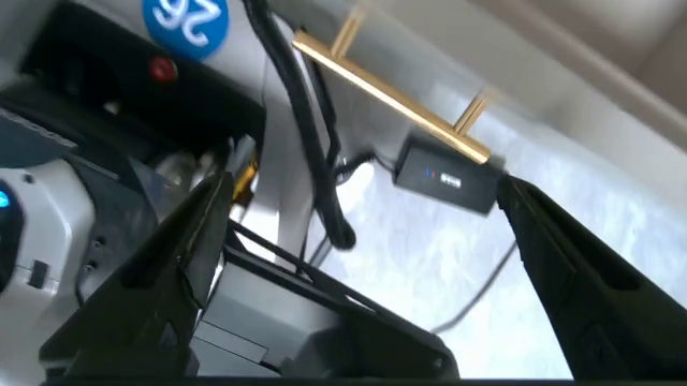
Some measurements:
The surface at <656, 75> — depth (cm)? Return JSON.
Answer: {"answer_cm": 25.0}
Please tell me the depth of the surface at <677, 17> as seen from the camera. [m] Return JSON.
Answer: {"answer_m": 0.256}
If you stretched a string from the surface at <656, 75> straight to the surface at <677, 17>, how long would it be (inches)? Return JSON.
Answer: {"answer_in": 1.9}
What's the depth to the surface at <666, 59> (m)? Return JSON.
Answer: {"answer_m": 0.250}
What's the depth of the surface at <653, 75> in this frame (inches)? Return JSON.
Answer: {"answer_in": 10.0}
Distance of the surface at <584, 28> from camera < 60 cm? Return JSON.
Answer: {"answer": true}
